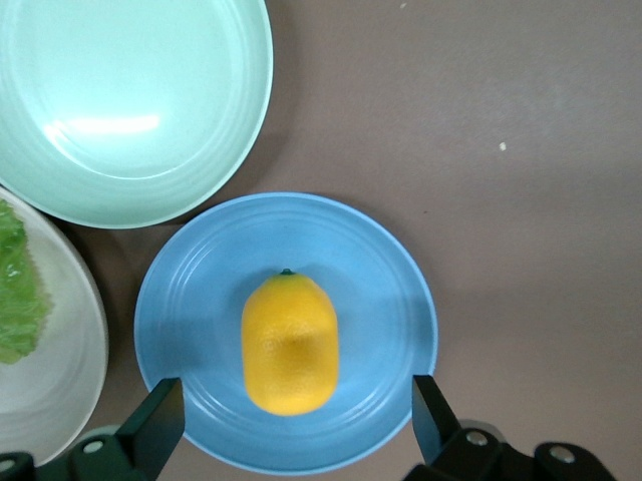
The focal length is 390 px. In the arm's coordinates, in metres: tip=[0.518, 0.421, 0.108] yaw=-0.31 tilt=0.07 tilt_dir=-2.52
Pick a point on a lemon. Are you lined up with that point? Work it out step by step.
Lemon: at (288, 326)
Spot straight below the gripper: (306, 336)
Offset right in the image ≈ -0.009 m
Offset up in the image ≈ 0.005 m
Image right, in the arm's axes = (cos(yaw), sin(yaw)) = (cos(-0.31), sin(-0.31)) = (0.952, -0.305)
Image up, in the arm's axes = (-sin(yaw), cos(yaw)) = (0.305, 0.952)
Move = offset right × image right + offset up × image up = -0.009 × (0.952, -0.305) + 0.005 × (0.305, 0.952) = (-0.007, 0.008) m
New position = tip + move = (0.518, 0.421) + (-0.007, 0.008) = (0.511, 0.429) m
Distance to move = √((-0.007)² + 0.008²) = 0.011 m
Lined up (within 0.02 m)? 0.011 < 0.02, so yes
